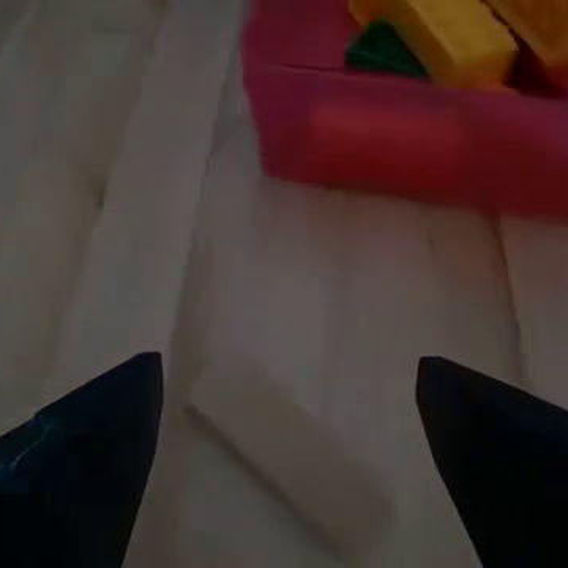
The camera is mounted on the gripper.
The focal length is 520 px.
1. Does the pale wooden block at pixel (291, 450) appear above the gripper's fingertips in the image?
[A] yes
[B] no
[B]
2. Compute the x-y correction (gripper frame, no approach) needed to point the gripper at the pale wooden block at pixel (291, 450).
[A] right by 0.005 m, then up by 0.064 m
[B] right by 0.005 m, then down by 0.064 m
[B]
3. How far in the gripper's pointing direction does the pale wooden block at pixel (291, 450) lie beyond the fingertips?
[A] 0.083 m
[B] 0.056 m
[B]
